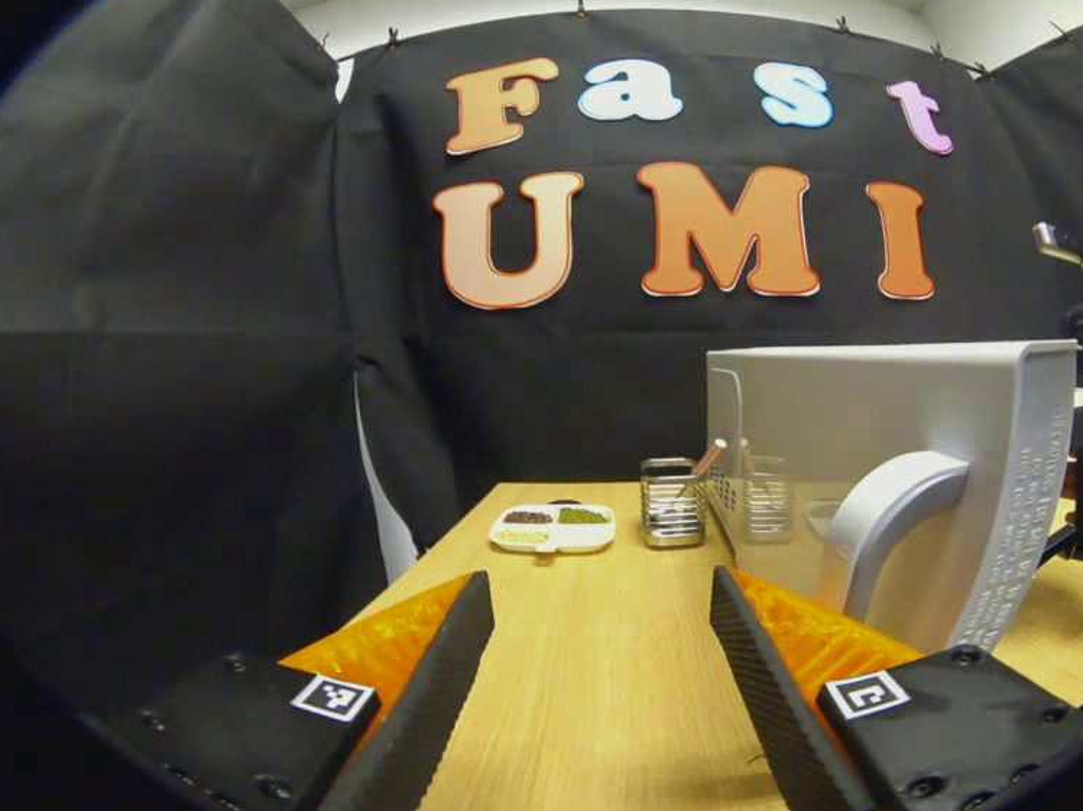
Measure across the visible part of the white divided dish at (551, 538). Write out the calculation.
True size ≈ 16.8 cm
Edges: (490, 528), (615, 528)
Size in pixels = 615 - 490 = 125 px
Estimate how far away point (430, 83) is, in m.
0.911
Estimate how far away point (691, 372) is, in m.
0.907
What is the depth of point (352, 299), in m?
0.939
